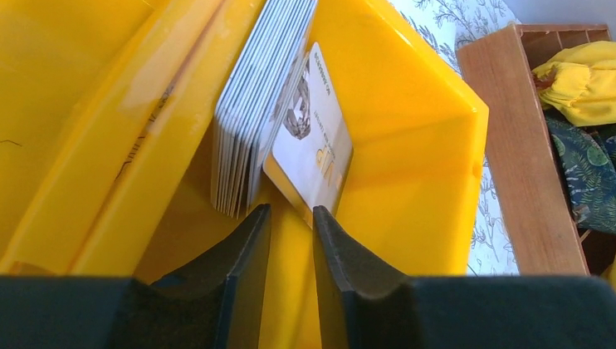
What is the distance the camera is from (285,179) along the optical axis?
0.446 ft

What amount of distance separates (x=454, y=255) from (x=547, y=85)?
0.23 m

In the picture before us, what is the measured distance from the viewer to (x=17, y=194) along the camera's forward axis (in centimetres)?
11.9

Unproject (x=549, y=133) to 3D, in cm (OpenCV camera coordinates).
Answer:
(18.6, -3.2, 27.8)

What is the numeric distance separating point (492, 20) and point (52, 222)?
41.8 cm

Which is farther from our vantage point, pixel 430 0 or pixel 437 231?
pixel 430 0

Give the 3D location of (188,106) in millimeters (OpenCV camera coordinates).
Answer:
(-27, -15, 80)

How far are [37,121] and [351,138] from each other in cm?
14.0

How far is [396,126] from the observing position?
0.587ft

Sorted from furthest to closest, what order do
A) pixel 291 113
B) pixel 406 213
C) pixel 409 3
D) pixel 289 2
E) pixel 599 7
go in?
pixel 599 7
pixel 409 3
pixel 406 213
pixel 291 113
pixel 289 2

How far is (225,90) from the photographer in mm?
85

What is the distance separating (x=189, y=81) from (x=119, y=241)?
0.125 ft

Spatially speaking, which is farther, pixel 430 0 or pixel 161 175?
pixel 430 0

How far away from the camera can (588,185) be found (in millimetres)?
264

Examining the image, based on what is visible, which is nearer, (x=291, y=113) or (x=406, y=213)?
(x=291, y=113)

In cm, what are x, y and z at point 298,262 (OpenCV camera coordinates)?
(-0.5, 4.4, 17.9)

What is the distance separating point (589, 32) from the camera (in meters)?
0.39

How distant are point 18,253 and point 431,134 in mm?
154

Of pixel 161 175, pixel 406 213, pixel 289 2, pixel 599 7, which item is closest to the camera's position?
pixel 161 175

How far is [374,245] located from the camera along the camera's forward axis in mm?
166

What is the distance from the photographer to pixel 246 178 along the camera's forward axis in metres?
0.12

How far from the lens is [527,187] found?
29.1cm

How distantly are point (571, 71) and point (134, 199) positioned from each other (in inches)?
12.34
